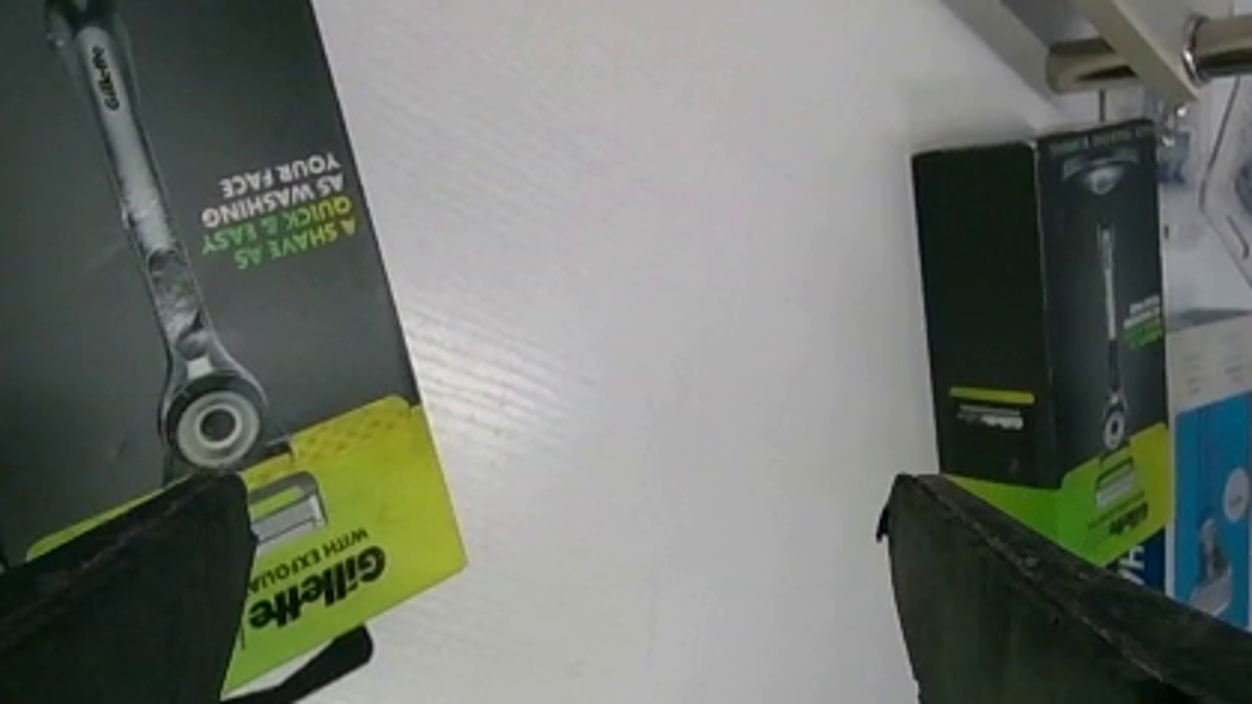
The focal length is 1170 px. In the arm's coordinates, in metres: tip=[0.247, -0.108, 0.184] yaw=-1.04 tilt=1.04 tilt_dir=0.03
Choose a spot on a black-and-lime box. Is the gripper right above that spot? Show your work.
Black-and-lime box: pixel (1038, 231)
Going straight down, the gripper lands at: (217, 435)
Gap right in the image: about 0.312 m
Gap up in the image: about 0.057 m
Image right, in the arm's axes = (cos(yaw), sin(yaw)) = (cos(-1.04), sin(-1.04)) = (0.506, -0.862)
Image up, in the arm's axes = (-sin(yaw), cos(yaw)) = (0.862, 0.506)
Move = gap right * image right + gap up * image up = 0.312 * (0.506, -0.862) + 0.057 * (0.862, 0.506) = (0.207, -0.240) m
Target = tip + move = (0.247, -0.108) + (0.207, -0.240) = (0.454, -0.348) m
Distance to move = sqrt(0.207^2 + (-0.240)^2) = 0.317 m
Lined up (within 0.02 m)? 0.317 >= 0.02, so no
